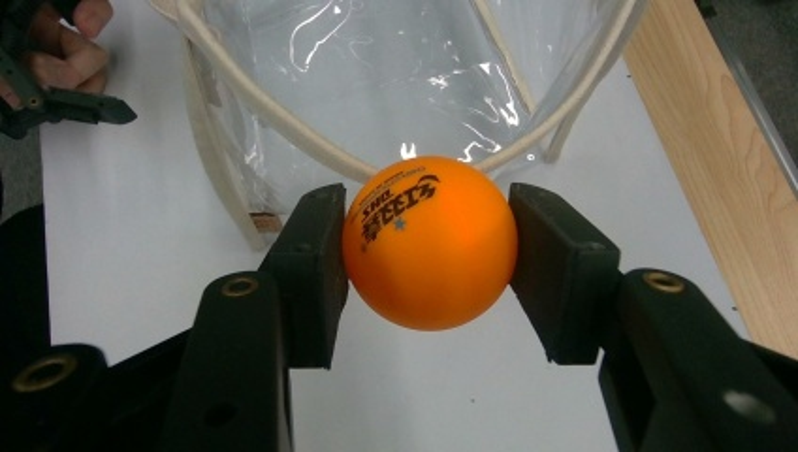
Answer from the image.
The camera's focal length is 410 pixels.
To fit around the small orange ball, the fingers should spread 1.6 inches.
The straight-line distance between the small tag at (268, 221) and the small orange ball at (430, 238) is 8.1 inches.
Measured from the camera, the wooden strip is 13.1 inches away.
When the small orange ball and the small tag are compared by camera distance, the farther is the small tag.
